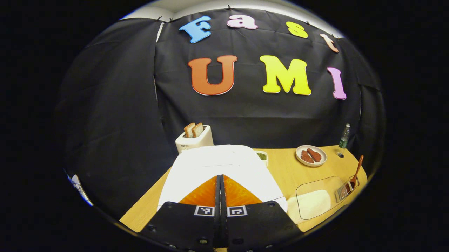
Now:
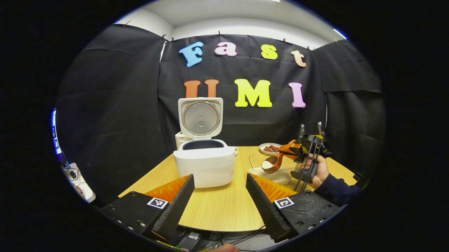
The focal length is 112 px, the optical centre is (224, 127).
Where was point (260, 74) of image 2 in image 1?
[292, 51]
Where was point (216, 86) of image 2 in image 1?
[234, 64]
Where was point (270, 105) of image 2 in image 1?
[309, 92]
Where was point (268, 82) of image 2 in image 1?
[304, 63]
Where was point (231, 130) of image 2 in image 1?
[257, 125]
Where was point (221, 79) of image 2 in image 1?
[241, 56]
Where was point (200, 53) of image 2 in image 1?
[208, 27]
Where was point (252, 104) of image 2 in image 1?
[287, 90]
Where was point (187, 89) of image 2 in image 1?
[193, 69]
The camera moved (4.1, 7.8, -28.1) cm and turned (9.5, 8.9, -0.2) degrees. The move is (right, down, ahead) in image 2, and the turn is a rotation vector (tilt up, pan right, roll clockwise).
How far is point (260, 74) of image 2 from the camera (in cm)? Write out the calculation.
In image 1: (292, 51)
Lens distortion: too large to triangulate
Depth ≈ 92.9 cm
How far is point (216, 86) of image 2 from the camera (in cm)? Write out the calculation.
In image 1: (234, 64)
Lens distortion: too large to triangulate
Depth ≈ 93.8 cm
